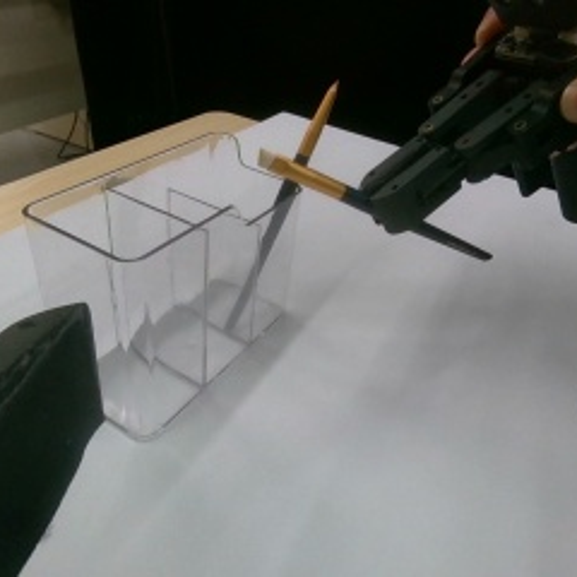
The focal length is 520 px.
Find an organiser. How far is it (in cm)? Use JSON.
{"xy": [116, 229], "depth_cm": 24.3}
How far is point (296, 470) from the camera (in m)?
0.24
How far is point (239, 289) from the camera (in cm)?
25.8
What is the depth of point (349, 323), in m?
0.33
